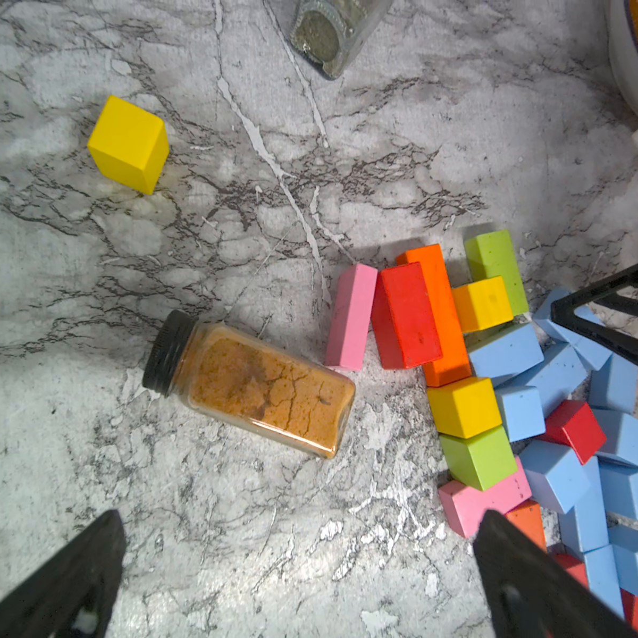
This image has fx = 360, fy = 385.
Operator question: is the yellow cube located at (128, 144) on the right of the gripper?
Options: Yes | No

No

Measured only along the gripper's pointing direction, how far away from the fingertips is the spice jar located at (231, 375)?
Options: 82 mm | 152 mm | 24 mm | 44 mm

82 mm

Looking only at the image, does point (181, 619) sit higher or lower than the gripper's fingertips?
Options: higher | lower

lower

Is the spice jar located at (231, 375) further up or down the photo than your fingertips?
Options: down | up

up

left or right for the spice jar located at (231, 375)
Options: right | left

left

